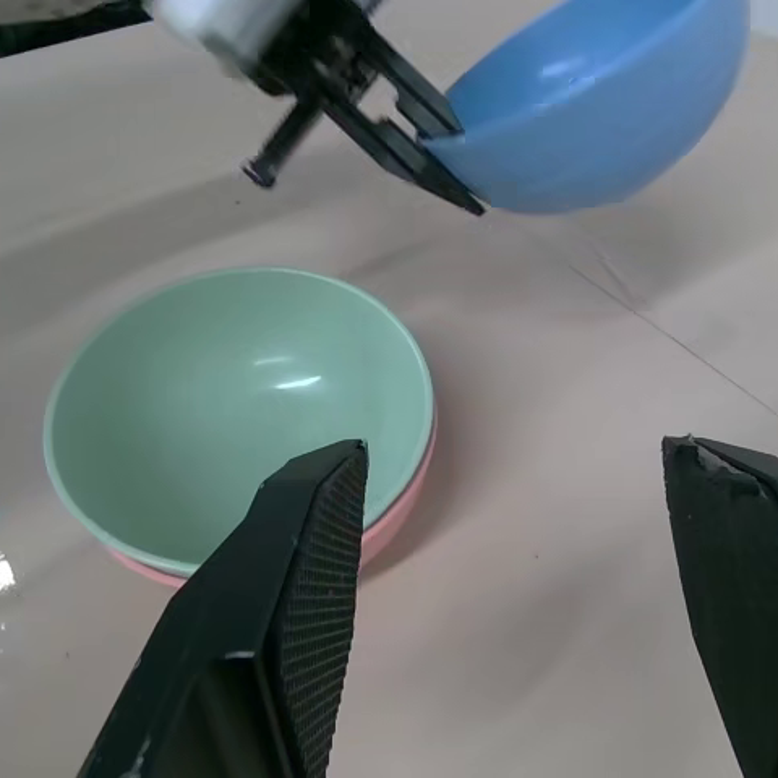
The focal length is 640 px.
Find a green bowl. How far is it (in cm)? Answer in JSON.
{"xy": [235, 371], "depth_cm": 28.1}
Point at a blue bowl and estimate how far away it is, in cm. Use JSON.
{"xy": [607, 89], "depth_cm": 20.7}
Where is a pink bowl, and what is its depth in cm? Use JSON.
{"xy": [380, 534], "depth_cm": 22.1}
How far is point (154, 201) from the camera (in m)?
0.432
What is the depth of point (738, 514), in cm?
7.6
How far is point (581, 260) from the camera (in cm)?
39.2
